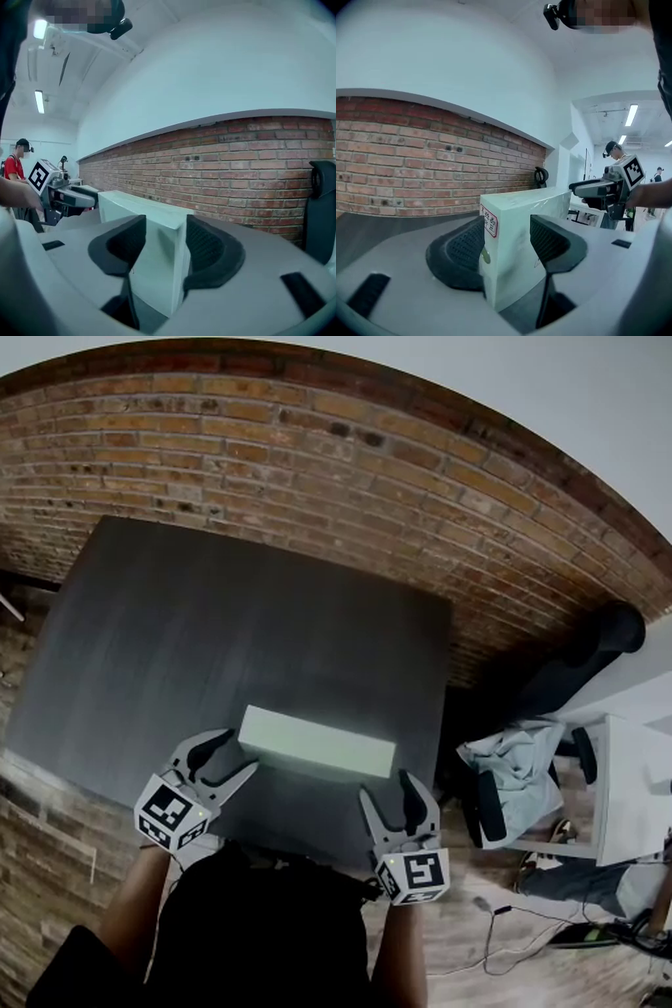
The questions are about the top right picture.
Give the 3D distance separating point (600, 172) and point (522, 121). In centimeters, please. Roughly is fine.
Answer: 594 cm or so.
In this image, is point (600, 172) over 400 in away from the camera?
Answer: no
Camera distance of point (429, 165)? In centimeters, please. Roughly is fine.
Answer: Roughly 53 cm from the viewpoint.
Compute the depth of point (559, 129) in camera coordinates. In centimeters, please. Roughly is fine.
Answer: Looks like 113 cm.
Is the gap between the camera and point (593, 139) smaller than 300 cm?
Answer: no
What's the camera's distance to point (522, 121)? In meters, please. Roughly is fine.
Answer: 0.78 m, roughly.
